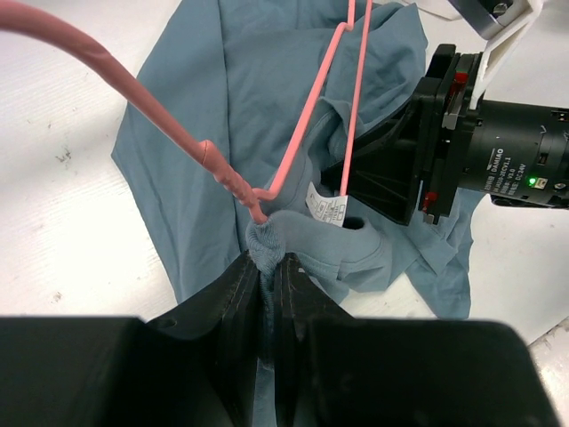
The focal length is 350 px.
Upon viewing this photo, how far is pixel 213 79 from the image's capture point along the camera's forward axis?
347 millimetres

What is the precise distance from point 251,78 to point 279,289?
0.295m

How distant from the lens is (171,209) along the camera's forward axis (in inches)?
12.81

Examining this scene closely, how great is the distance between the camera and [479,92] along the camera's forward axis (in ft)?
0.610

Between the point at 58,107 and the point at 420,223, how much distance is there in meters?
0.384

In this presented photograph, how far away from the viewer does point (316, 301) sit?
0.292ft

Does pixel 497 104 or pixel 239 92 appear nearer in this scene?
pixel 497 104

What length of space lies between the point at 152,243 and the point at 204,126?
0.125 m

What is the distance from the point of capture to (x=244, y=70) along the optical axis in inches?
13.80

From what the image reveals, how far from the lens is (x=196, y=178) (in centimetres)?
31.5

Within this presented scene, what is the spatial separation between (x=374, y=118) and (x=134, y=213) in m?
0.267

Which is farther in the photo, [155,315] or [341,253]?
[155,315]

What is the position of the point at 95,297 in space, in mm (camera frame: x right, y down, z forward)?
(-178, 75, 330)

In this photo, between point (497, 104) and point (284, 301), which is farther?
point (497, 104)

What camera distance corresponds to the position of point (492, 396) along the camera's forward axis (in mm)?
29

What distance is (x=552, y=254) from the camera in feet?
1.305

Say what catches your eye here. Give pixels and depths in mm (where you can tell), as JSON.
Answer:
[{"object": "pink hanger", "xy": [169, 120]}, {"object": "white neck label", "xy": [326, 206], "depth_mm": 206}]

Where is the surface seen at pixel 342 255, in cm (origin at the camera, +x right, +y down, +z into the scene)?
(3.4, 2.0, 19.3)
